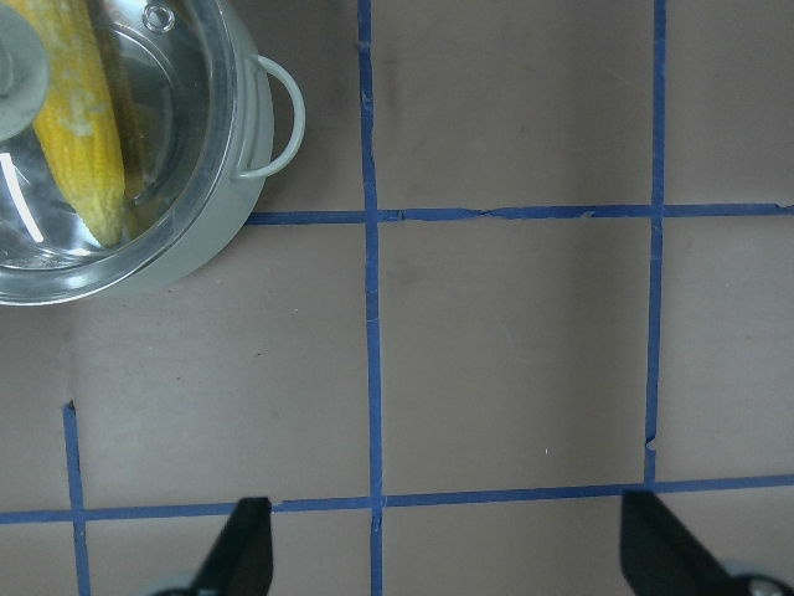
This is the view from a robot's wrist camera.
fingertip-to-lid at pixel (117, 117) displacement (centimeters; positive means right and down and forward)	[-20.1, -15.8, 23.8]
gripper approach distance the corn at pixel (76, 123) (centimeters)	20.6
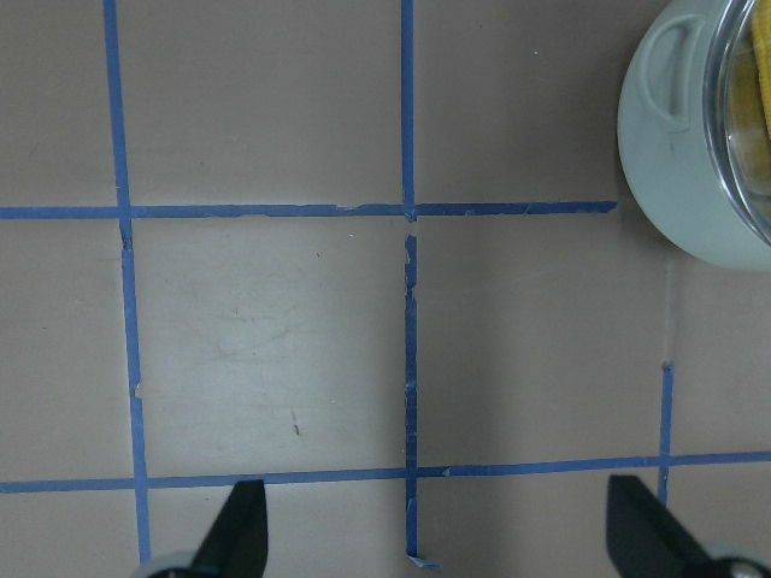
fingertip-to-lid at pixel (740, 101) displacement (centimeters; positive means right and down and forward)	[26.3, -17.6, 29.4]
